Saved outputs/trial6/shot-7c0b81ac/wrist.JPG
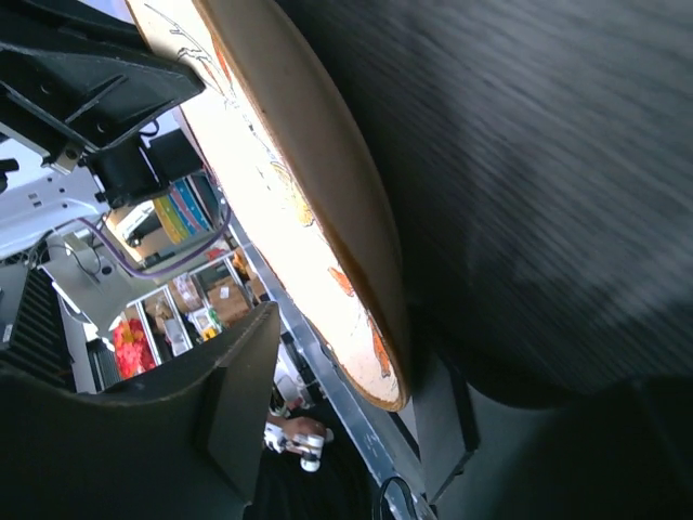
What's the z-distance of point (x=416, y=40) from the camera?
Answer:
8.0 cm
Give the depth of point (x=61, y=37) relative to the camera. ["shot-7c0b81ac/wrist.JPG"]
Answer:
19.4 cm
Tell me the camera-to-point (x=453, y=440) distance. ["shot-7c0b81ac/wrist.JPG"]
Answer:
8.1 cm
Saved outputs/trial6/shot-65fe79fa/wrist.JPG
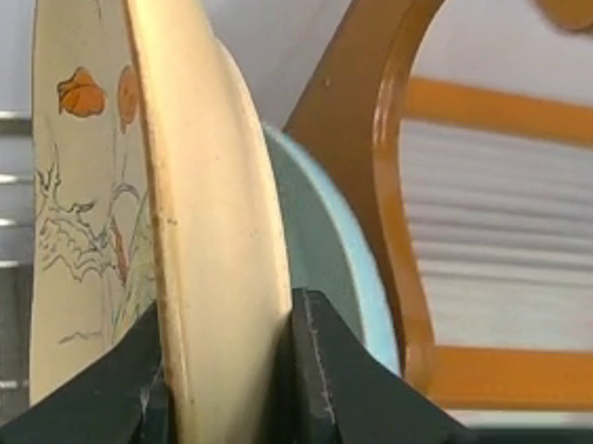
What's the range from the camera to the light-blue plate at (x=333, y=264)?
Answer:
22.0 cm
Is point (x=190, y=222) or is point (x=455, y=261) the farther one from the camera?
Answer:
point (x=455, y=261)
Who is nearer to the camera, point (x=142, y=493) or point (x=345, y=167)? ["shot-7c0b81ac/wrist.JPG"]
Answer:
point (x=142, y=493)
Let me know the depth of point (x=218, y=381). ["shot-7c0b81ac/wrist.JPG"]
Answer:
8.0 cm
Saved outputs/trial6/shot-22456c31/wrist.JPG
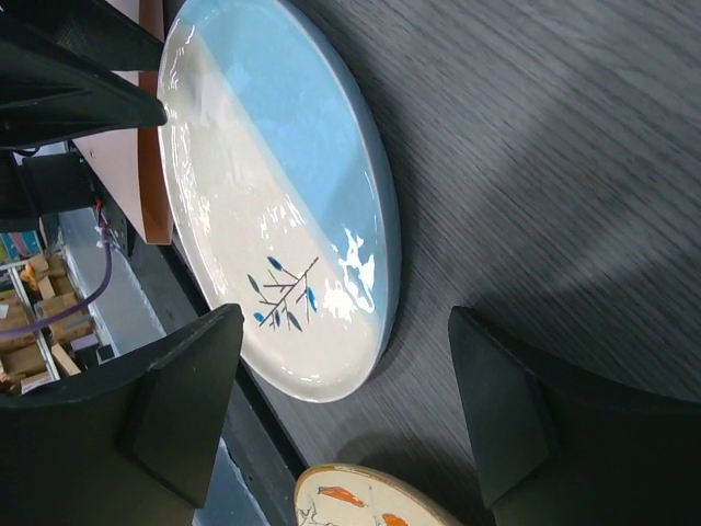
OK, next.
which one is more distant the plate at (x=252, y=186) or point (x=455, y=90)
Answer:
the plate at (x=252, y=186)
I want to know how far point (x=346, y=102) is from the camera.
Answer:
14.1 cm
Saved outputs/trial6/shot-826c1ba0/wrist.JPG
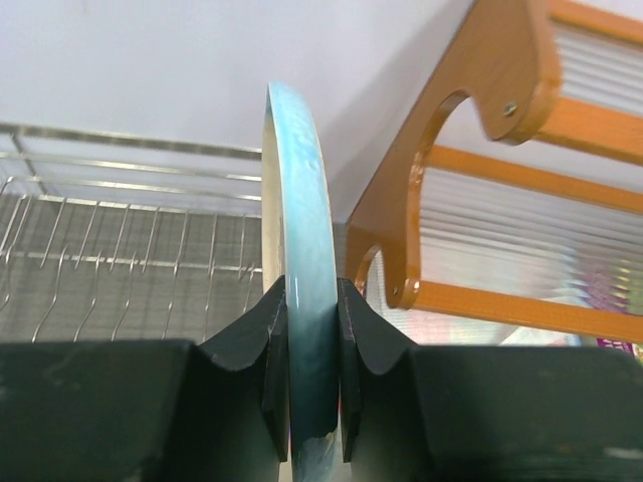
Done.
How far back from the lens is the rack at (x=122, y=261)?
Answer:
39.3 cm
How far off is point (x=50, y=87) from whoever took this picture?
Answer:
28.6 cm
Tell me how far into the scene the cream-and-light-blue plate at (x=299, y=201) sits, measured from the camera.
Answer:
10.4 cm
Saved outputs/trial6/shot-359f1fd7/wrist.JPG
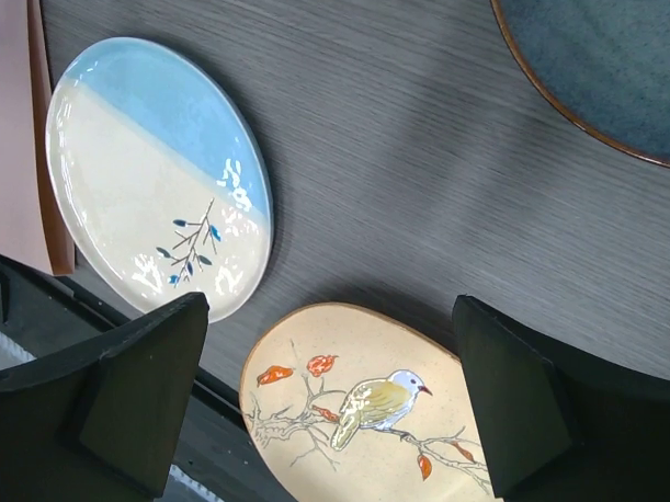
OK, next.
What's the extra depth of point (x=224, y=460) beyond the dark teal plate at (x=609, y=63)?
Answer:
22.6 cm
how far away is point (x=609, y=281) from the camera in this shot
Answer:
21.5 cm
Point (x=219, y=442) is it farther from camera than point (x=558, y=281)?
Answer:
yep
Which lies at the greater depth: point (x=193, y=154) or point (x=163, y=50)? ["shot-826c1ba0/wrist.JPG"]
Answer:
point (x=193, y=154)
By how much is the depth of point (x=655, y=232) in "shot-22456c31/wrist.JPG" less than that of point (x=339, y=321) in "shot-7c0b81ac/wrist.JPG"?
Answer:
10.6 cm
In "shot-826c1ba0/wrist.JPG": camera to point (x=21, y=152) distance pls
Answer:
34.8 cm
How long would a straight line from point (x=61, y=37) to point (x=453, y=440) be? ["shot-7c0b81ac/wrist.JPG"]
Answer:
23.4 cm
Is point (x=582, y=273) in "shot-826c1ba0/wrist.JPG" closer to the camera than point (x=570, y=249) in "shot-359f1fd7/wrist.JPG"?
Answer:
nope
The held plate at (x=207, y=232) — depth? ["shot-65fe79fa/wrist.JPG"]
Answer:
10.3 cm
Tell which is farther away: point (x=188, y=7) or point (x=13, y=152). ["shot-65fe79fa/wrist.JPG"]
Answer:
point (x=13, y=152)
